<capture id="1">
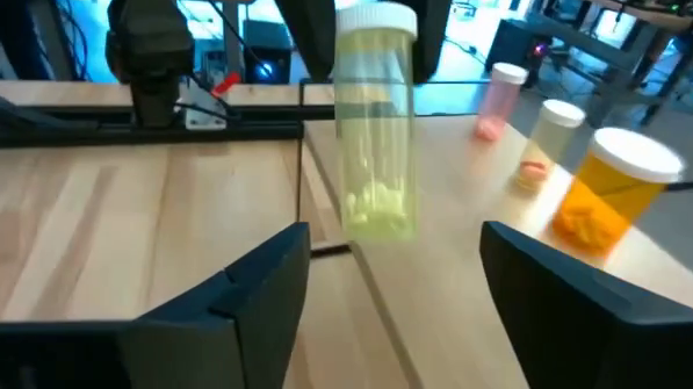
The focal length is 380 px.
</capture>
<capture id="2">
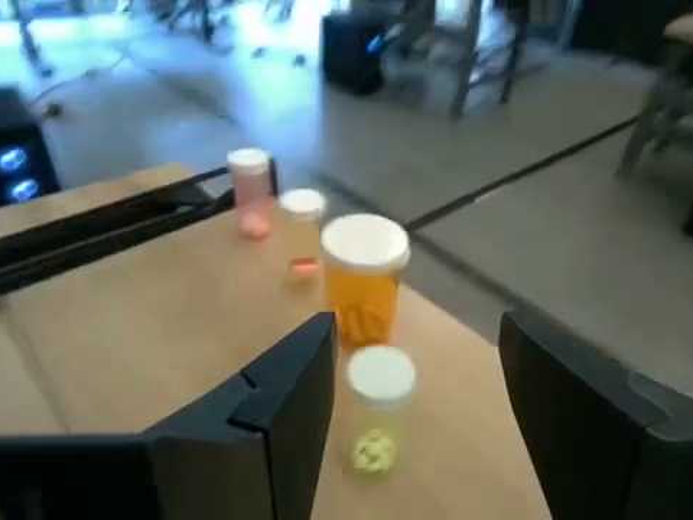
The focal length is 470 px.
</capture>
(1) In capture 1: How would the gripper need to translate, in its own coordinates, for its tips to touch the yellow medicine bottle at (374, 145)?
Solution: Shift 9 millimeters to the left, 30 millimeters up and 6 millimeters back.
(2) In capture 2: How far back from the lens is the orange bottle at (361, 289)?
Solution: It's 232 millimeters away.
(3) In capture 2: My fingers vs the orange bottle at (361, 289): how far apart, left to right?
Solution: Close to 23 millimeters to the left.
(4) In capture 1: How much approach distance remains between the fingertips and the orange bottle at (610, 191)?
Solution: Roughly 95 millimeters ahead of the tips.
